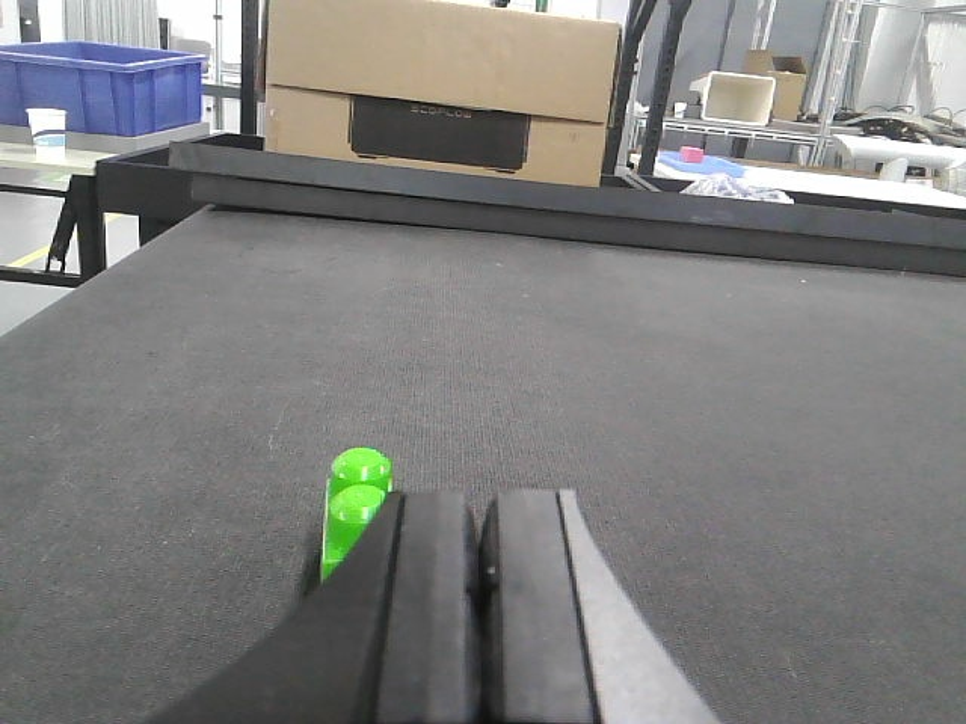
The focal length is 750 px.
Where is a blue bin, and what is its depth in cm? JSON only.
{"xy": [98, 86], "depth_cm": 147.5}
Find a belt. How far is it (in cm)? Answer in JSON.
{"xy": [602, 376], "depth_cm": 60.0}
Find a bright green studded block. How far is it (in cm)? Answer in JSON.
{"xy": [352, 506], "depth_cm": 31.7}
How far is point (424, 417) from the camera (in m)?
0.503
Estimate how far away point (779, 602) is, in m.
0.359
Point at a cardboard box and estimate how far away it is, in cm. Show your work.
Pixel: (438, 91)
Opposite edges: (268, 65), (608, 105)
Size in pixels = √((608 − 268)² + (105 − 65)²) = 342 px
Real size ≈ 45.1 cm
Distance = focal length × real size ÷ size in pixels = 750 × 45.1 ÷ 342 = 98.9 cm
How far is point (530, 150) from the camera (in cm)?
101.5
